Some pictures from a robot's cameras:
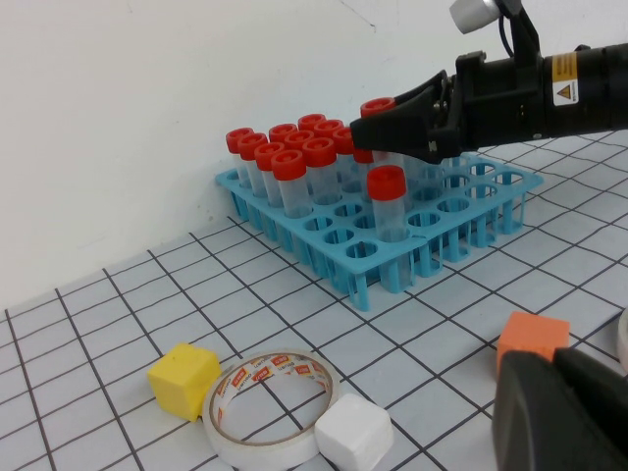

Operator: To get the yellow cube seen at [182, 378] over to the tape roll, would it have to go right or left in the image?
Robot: right
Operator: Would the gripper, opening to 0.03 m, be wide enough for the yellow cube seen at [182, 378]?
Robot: no
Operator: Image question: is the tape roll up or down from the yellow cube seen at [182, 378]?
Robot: down
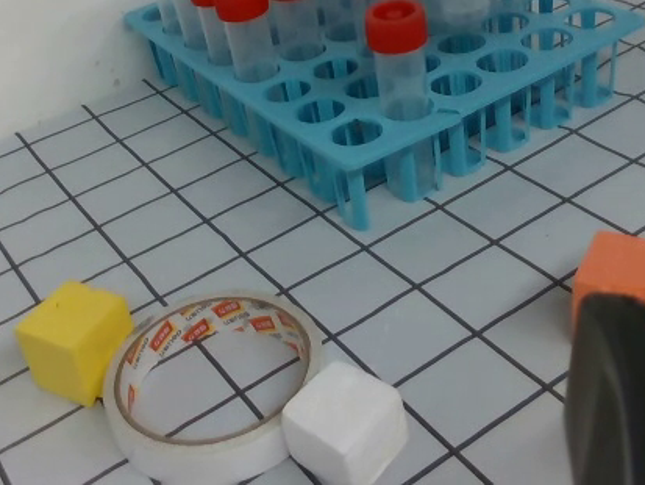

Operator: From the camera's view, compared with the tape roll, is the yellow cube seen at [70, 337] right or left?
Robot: left
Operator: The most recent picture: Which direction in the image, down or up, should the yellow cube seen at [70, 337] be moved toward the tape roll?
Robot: down
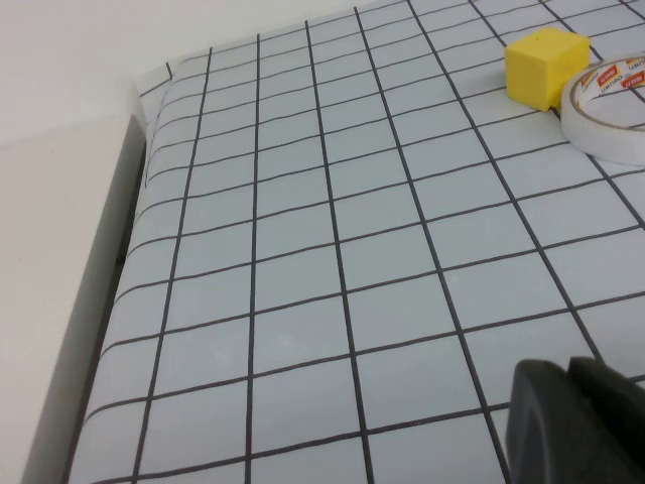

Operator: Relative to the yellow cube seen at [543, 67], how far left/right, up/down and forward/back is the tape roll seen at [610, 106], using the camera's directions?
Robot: 0.042 m right, then 0.022 m down, then 0.005 m forward
